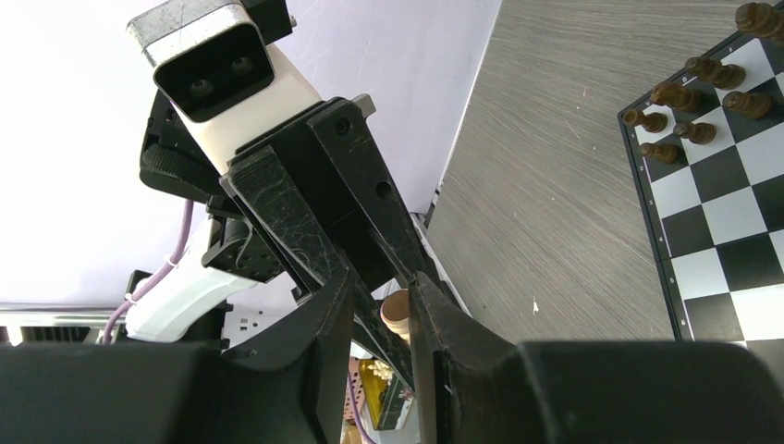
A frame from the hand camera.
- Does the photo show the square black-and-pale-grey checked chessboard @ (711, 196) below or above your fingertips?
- above
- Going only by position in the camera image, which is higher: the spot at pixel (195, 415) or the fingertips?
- the fingertips
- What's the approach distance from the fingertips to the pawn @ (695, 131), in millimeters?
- about 148 mm
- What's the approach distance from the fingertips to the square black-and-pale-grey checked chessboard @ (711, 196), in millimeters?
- about 115 mm
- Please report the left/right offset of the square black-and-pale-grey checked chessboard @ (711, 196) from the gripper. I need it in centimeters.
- right by 23 cm
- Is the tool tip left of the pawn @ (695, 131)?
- yes
